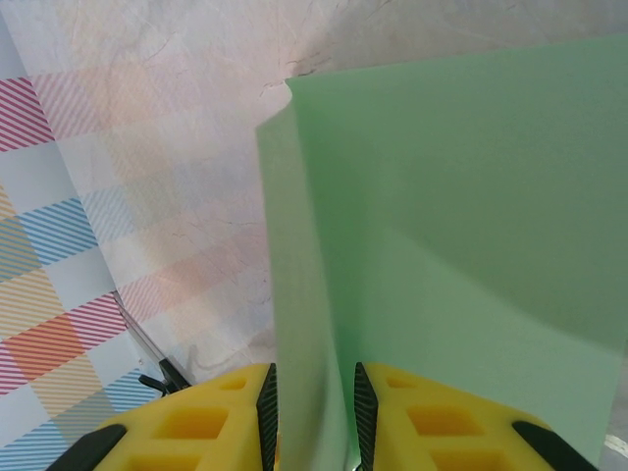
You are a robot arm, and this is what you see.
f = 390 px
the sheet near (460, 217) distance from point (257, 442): 71 millimetres
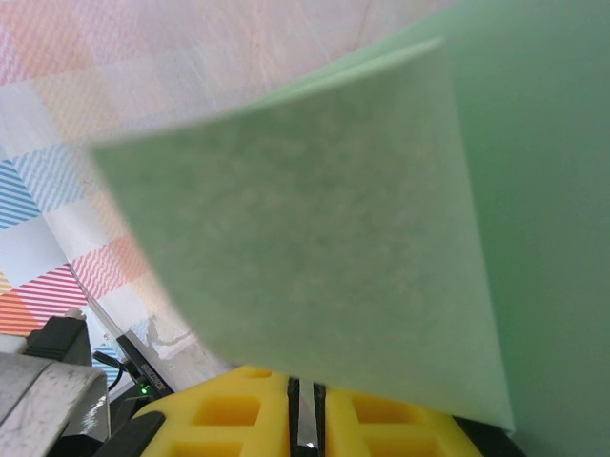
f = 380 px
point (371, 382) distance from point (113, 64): 103 millimetres
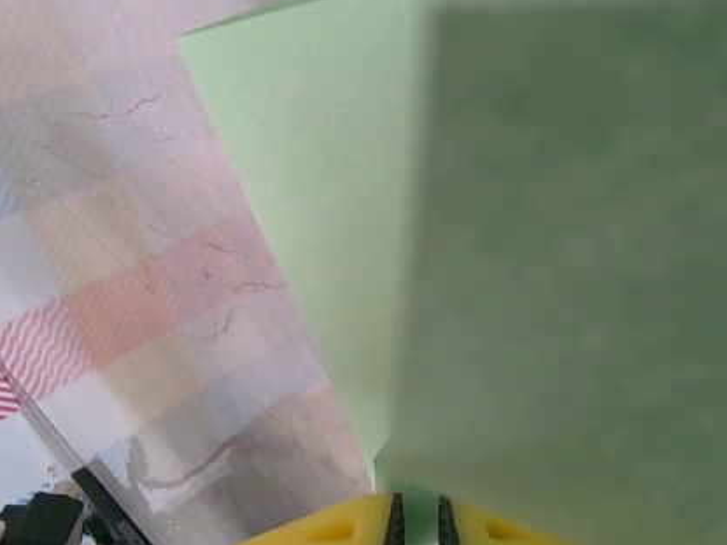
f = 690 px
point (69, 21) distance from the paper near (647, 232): 112 millimetres
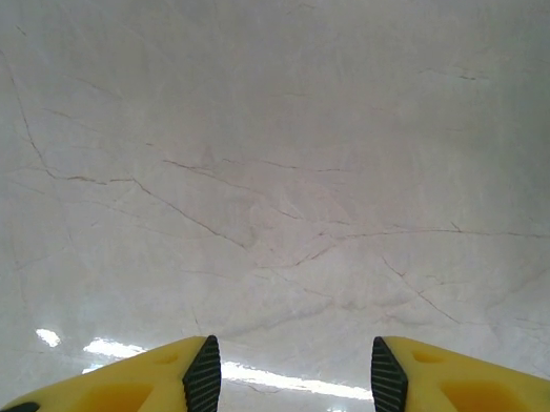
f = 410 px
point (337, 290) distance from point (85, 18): 171 millimetres
